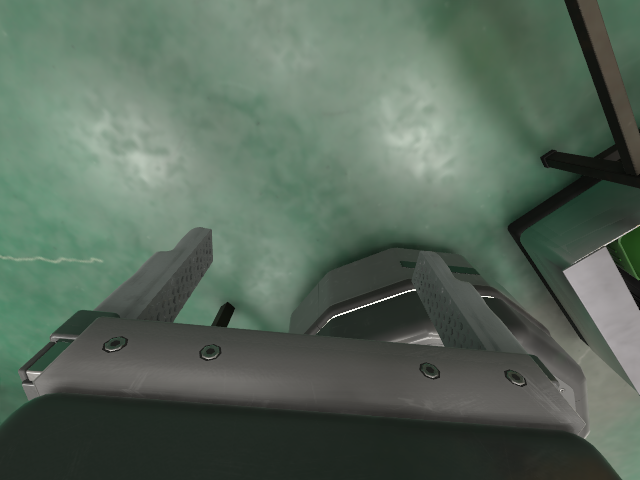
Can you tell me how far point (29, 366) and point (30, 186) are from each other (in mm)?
707

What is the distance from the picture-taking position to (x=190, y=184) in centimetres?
56.8

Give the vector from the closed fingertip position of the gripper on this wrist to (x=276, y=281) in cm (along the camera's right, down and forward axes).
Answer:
(-9.4, 8.3, 49.7)

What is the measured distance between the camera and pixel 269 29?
463 mm

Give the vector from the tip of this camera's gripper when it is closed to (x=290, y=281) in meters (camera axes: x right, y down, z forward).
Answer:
(-0.063, 0.083, 0.497)

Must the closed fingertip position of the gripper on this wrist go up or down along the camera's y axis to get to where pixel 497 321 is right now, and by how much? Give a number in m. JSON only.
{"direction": "down", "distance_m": 0.022}

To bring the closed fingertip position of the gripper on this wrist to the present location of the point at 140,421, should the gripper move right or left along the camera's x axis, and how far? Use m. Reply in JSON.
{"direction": "left", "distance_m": 0.028}

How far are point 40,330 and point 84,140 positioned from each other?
0.506 meters

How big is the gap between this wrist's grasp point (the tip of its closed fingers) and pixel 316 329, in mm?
366

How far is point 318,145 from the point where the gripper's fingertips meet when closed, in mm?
414

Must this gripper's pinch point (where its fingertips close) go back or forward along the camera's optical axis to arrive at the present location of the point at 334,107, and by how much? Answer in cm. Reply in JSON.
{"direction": "forward", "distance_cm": 34.7}

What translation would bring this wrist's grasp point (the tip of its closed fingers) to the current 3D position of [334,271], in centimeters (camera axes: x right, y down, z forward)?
(3.1, 5.4, 43.4)

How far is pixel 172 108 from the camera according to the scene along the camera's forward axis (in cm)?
51.1

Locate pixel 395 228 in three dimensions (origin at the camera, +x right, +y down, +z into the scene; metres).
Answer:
(0.153, -0.023, 0.606)

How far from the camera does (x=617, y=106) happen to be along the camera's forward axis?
1.138ft

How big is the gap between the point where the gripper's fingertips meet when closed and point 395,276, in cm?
36.6

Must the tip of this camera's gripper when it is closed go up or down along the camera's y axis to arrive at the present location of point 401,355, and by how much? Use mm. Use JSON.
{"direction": "down", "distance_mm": 20}

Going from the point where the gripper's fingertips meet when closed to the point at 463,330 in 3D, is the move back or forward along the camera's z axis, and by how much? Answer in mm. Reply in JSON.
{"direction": "back", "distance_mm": 52}

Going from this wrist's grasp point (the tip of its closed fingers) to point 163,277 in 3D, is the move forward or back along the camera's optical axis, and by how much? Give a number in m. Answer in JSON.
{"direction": "back", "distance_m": 0.051}

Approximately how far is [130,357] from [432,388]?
6.5cm
